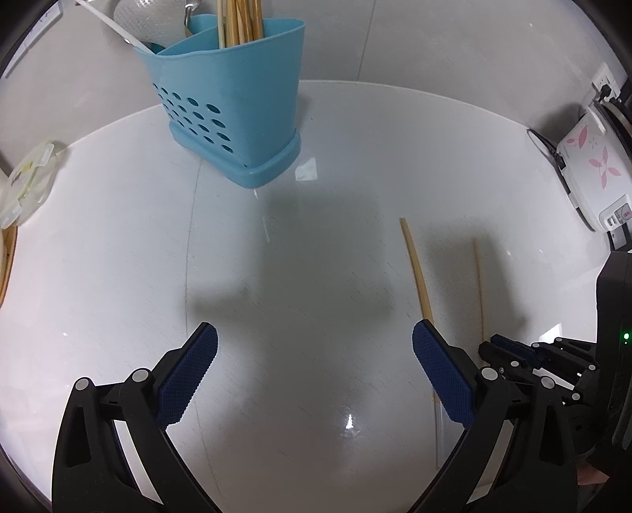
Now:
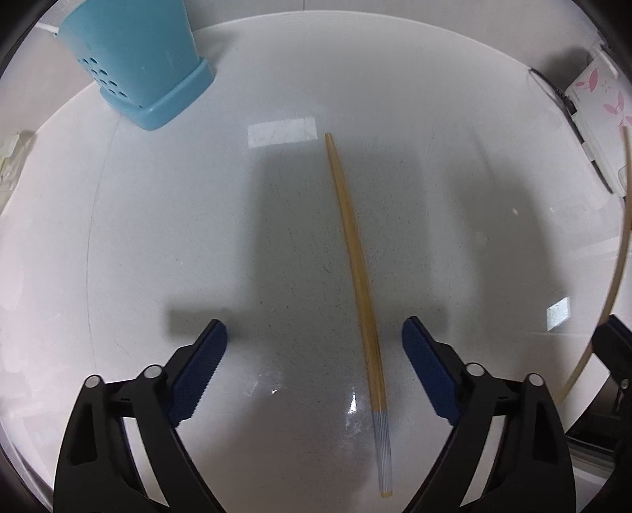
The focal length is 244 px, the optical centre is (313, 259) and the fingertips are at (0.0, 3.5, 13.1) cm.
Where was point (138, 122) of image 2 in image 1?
[231, 176]
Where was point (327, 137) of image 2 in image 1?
[401, 220]
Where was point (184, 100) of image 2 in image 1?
[281, 167]
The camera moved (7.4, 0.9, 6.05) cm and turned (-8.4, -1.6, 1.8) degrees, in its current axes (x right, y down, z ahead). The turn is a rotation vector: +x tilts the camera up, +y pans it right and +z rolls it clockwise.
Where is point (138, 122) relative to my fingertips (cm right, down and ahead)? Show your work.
Same point in image 1: (231, 176)
Lens distortion: too large to triangulate
Depth ≈ 13.7 cm
Right of the camera ≈ -14.4 cm
Down from the camera ≈ -11.2 cm
Offset = (right, down, depth) − fingertips = (-14.4, -11.2, 13.7) − (0.0, 3.5, 13.1) = (-14.4, -14.7, 0.6) cm
Between the fingers? no
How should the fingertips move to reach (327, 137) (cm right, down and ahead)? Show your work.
Same point in image 1: (401, 220)
Lens distortion: too large to triangulate
Depth ≈ 14.1 cm
Right of the camera ≈ 0.9 cm
Down from the camera ≈ -7.8 cm
Offset = (right, down, depth) − fingertips = (0.9, -7.8, 14.1) − (0.0, 3.5, 13.1) = (0.9, -11.3, 1.0) cm
Between the fingers? no
